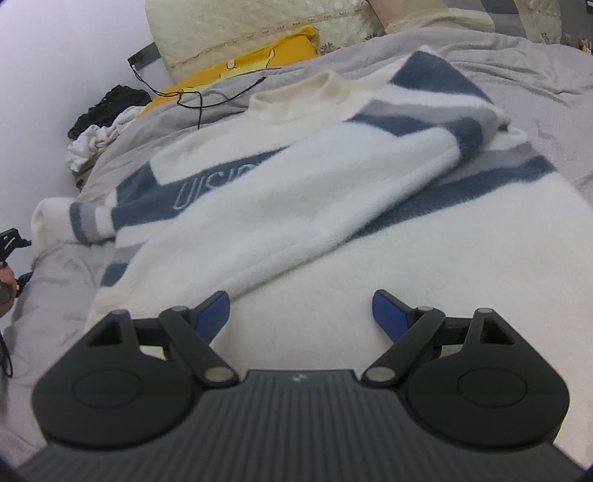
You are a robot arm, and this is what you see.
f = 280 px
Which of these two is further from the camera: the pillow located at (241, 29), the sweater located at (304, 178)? the pillow
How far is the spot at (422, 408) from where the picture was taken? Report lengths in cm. 4.2 cm
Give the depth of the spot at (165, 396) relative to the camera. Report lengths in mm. 44 mm
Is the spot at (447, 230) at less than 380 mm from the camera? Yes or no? yes
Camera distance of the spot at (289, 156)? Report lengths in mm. 253 mm
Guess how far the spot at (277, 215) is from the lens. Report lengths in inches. 8.3 in
